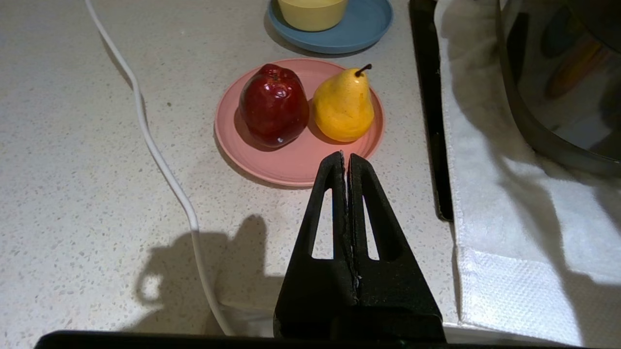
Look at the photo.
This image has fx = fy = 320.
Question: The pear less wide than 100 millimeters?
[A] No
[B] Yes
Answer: [B]

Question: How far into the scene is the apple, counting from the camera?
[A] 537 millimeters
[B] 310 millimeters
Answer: [B]

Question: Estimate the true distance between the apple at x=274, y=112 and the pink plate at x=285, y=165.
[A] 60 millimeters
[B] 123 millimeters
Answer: [A]

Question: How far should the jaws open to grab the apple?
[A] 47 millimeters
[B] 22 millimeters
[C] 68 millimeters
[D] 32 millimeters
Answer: [C]

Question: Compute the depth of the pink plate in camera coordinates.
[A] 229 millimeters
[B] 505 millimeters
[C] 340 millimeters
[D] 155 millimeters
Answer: [C]

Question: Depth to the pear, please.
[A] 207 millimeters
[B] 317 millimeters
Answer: [B]

